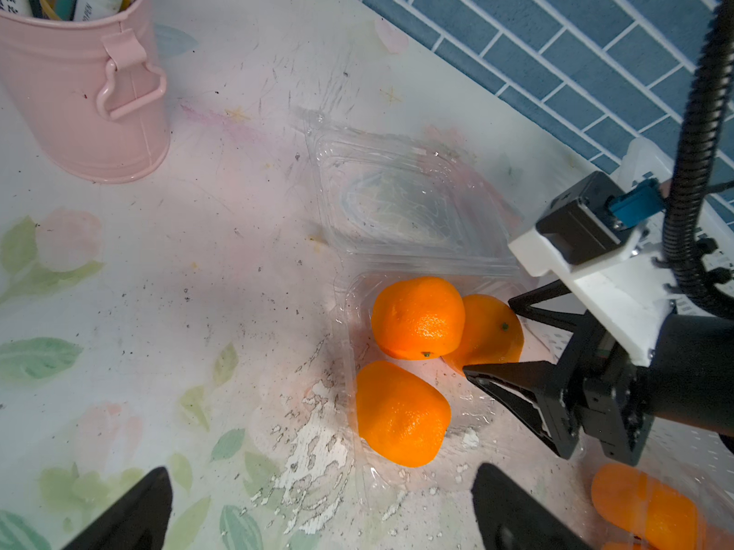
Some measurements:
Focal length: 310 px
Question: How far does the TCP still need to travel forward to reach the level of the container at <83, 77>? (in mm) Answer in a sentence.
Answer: The container at <83, 77> lies ahead of the gripper tips, along the gripper axis, by 134 millimeters.

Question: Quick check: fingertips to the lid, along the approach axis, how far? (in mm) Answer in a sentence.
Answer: Along the gripper's pointing direction, the lid lies ahead of the fingertips by 289 millimeters.

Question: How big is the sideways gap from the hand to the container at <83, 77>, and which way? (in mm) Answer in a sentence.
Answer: The lateral move that lines the hand up with the container at <83, 77> is 128 millimeters to the left.

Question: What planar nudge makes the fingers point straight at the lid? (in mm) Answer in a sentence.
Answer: Before approaching the lid, the arm must first move 96 millimeters to the right and 16 millimeters up.

